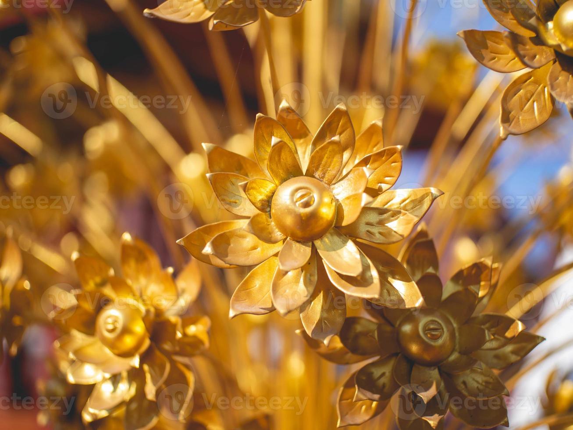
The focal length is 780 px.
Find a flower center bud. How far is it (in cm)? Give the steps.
Position in the image: (304, 209)
Edge pixels: (272, 201), (336, 216)
Size in the image = √((336 − 272)² + (216 − 201)²) = 66 px
True size ≈ 3.7 cm
Distance = focal length × true size / size in the image = 780 × 3.7 / 66 = 43.7 cm
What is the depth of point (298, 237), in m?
0.447
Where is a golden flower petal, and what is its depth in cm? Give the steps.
Position in the image: (381, 225)
Edge pixels: (340, 229), (417, 222)
Size in the image = √((417 − 340)² + (229 − 222)²) = 77 px
True size ≈ 4.4 cm
Distance = focal length × true size / size in the image = 780 × 4.4 / 77 = 44.6 cm
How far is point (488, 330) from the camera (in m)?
0.485
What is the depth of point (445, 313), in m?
0.489
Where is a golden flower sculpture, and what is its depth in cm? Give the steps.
Position in the image: (311, 219)
Edge pixels: (208, 177), (419, 292)
Size in the image = √((419 − 208)² + (292 − 177)²) = 240 px
True size ≈ 13.9 cm
Distance = focal length × true size / size in the image = 780 × 13.9 / 240 = 45.2 cm
